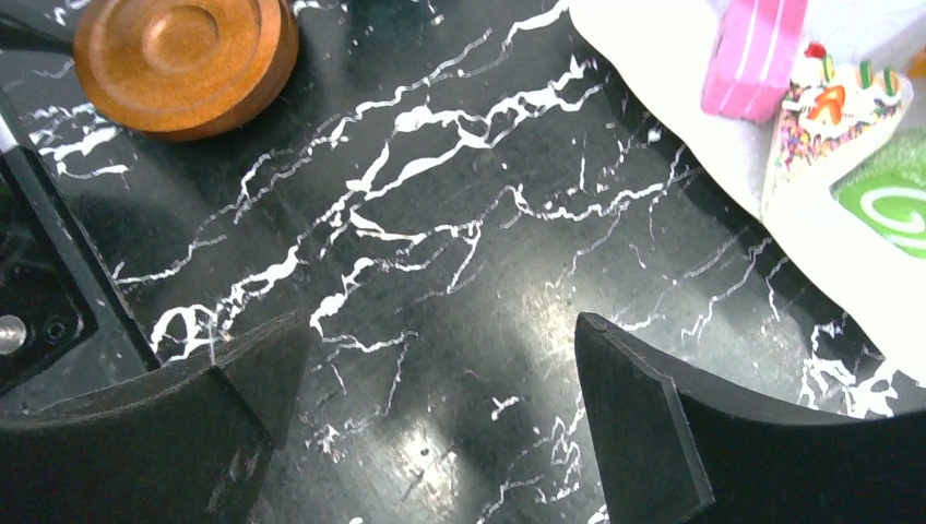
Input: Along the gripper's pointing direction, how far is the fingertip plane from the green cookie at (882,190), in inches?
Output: 3.1 inches.
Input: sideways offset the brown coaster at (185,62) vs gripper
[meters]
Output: Left 0.135 meters.
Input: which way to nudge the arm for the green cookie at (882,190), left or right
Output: Right.
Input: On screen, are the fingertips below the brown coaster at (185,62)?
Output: Yes.
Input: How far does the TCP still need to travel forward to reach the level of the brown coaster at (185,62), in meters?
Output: 0.158 meters.
